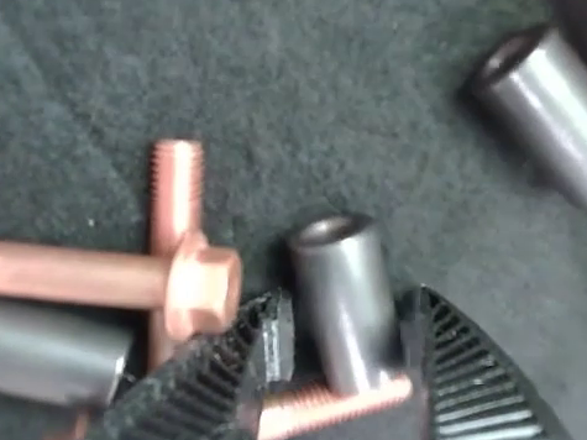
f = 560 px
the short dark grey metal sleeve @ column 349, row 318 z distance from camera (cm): 11.2
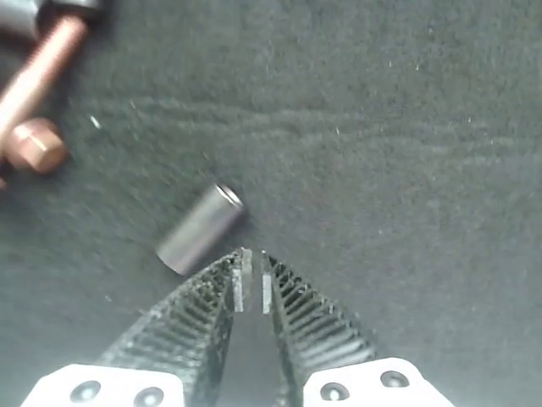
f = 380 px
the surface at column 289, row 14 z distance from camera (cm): 14.2
